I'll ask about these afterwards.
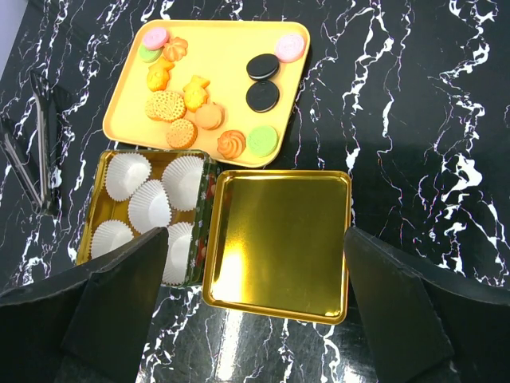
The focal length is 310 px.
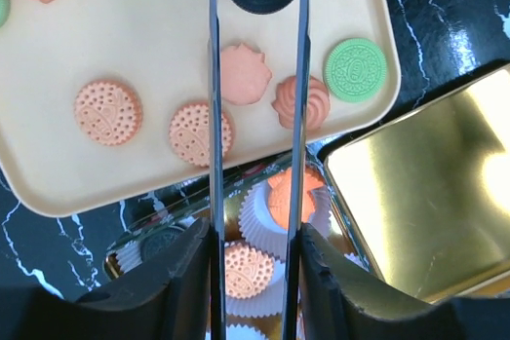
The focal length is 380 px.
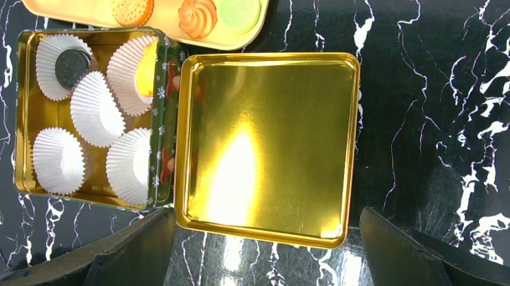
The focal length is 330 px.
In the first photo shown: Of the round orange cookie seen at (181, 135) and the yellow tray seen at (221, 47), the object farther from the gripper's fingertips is the yellow tray.
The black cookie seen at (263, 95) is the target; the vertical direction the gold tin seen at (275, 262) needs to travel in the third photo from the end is up.
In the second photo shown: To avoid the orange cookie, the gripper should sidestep right.
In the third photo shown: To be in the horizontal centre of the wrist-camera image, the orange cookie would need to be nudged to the right.
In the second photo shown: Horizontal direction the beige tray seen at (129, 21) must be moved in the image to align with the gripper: right.
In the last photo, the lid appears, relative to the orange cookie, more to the right.
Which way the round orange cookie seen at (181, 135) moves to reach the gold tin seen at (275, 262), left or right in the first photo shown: right.
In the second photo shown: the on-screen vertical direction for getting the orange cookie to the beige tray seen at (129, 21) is up
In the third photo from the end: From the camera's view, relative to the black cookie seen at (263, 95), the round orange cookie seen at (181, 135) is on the left.
